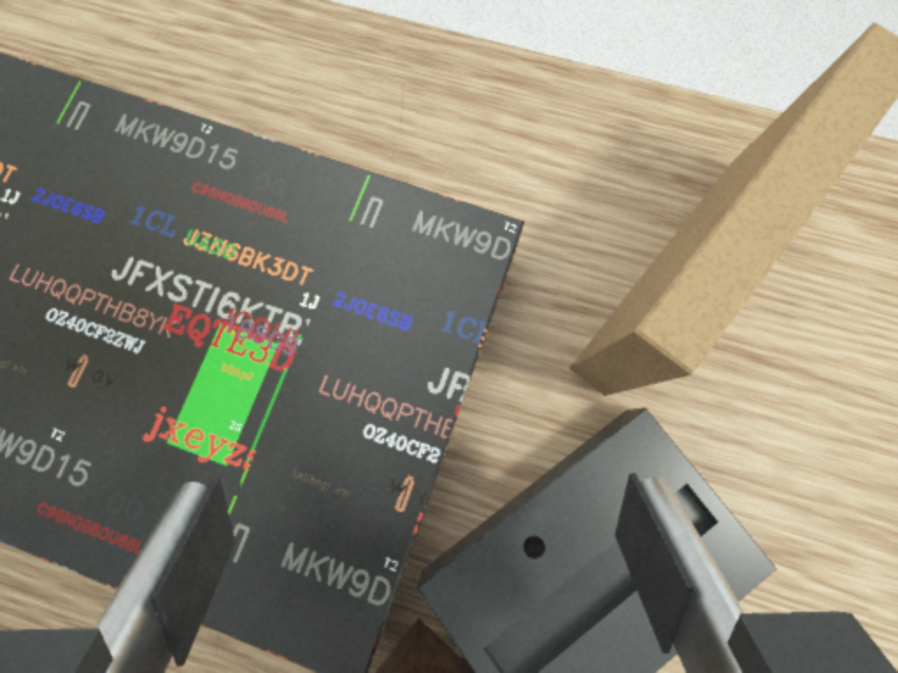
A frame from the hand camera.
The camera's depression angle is 79°.
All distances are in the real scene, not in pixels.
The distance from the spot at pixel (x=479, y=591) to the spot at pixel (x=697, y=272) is 108 mm.
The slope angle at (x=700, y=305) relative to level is 0°.
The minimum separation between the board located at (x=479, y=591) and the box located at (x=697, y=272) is 8 mm.
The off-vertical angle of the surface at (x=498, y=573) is 90°.
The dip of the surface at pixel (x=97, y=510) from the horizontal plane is 0°.
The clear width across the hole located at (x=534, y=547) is 7 mm.
